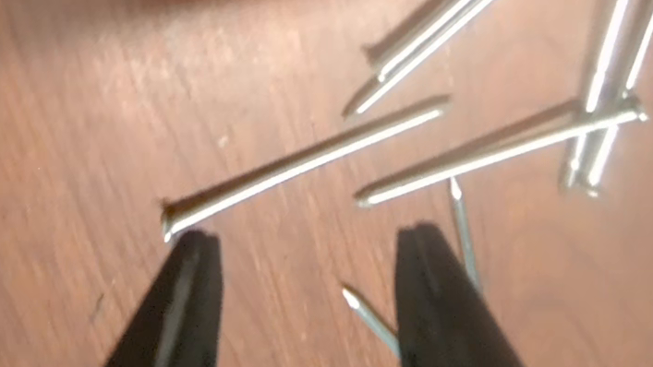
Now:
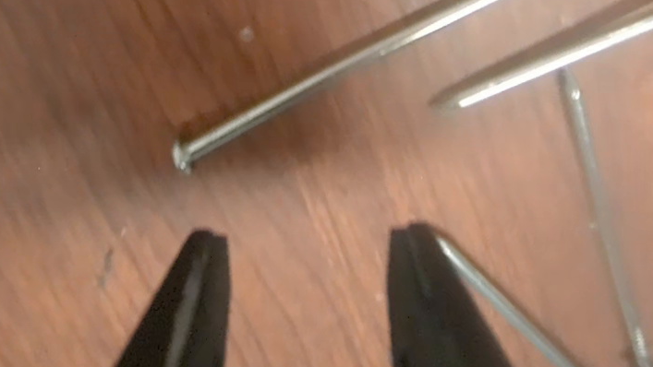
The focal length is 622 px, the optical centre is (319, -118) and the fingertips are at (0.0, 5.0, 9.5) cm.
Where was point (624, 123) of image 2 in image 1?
[493, 217]
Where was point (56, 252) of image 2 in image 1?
[60, 295]
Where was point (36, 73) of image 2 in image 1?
[62, 162]
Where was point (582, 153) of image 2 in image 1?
[461, 237]
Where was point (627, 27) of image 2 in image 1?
[500, 151]
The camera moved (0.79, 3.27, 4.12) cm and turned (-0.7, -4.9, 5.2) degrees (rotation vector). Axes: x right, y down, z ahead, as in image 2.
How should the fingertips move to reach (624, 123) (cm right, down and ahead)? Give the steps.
Same point in image 1: (493, 217)
Lens distortion: small, but non-square pixels can throw off triangulation
Depth by eye ≈ 12.4 cm
Right of the camera ≈ 6.1 cm
Down from the camera ≈ 4.5 cm
From the fingertips = (right, down, depth) - fingertips = (6.1, 4.5, 12.4) - (0.0, 5.0, 9.5) = (6.1, -0.5, 2.9) cm
Between the fingers? no
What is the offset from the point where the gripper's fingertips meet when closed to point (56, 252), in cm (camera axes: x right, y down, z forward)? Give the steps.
Same point in image 1: (60, 295)
Lens distortion: small
Without the rotation = (60, 295) rotated by (0.7, 4.9, -5.2) degrees = (158, 291)
Disparity in x = 158 - 56 = 102 px
Pixels from centre = 158 - 319 = -161 px
Depth = (focal length * move right - pixels from centre * move ahead) / disparity = (622 * 0.79 - (-161) * 4.12) / 102 = (491.38 - (-663.32)) / 102 = 1154.7 / 102 = 11.3 cm
Right of the camera ≈ -4.8 cm
Down from the camera ≈ 6.3 cm
From the fingertips = (right, down, depth) - fingertips = (-4.8, 6.3, 11.3) - (0.0, 5.0, 9.5) = (-4.8, 1.3, 1.8) cm
Between the fingers? no
